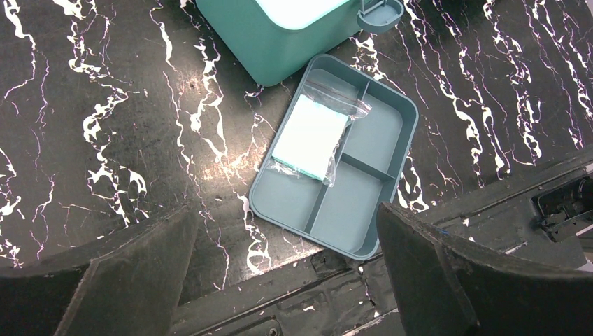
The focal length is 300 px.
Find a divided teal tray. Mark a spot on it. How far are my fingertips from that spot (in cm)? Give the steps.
Where the fingertips would meet: at (286, 207), depth ≈ 14.9 cm
Divided teal tray: at (328, 213), depth ≈ 36.1 cm
Forward = object depth − fingertip depth = 36.1 − 14.9 = 21.2 cm
Right of the fingertips ≈ 4.7 cm
Down from the fingertips ≈ 3.3 cm
Straight-line distance = √(forward² + right² + down²) = √(21.2² + 4.7² + 3.3²) = 22.0 cm
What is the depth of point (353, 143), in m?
0.387
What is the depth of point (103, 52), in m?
0.333
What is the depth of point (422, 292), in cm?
9.9
